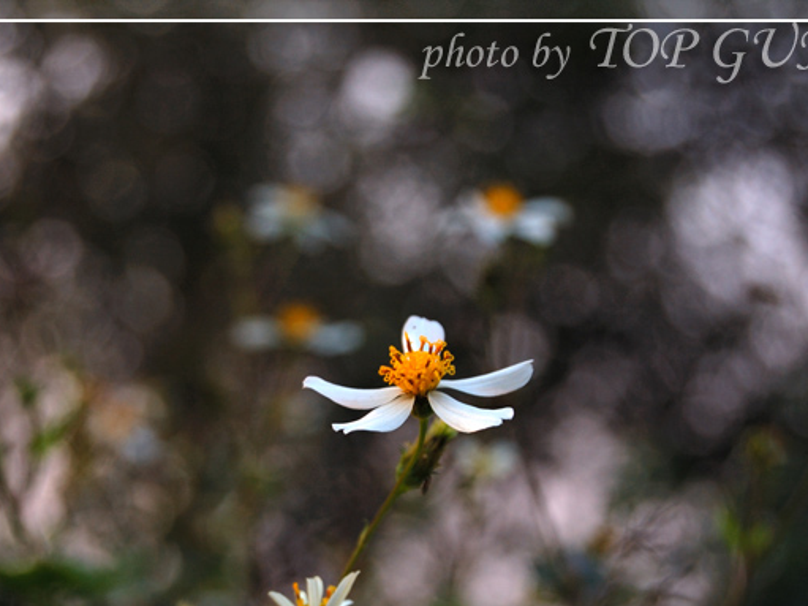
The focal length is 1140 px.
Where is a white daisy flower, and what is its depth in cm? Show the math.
Position in the image: (426, 385)
Endpoints: (307, 388), (530, 378)
Size in pixels = √((530 - 307)² + (388 - 378)²) = 223 px
True size ≈ 3.3 cm
Distance = focal length × true size / size in pixels = 1140 × 3.3 / 223 = 16.9 cm
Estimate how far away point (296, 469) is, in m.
0.29
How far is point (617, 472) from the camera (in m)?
0.27
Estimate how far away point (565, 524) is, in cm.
25.8
